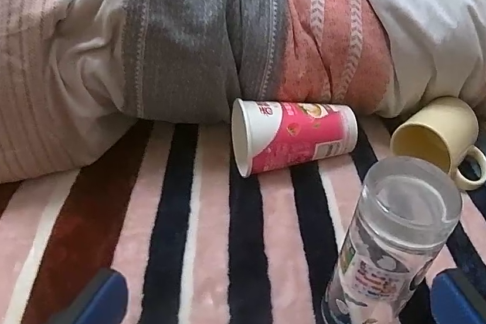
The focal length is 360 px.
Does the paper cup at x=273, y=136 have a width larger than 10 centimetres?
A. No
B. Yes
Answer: A
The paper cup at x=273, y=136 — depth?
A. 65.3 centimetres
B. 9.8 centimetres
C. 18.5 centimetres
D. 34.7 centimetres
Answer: D
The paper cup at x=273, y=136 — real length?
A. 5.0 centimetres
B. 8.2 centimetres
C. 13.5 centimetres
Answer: C
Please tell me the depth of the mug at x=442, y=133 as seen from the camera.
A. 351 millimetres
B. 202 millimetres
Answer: A
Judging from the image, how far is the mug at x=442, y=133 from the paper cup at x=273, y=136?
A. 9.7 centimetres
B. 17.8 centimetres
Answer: B
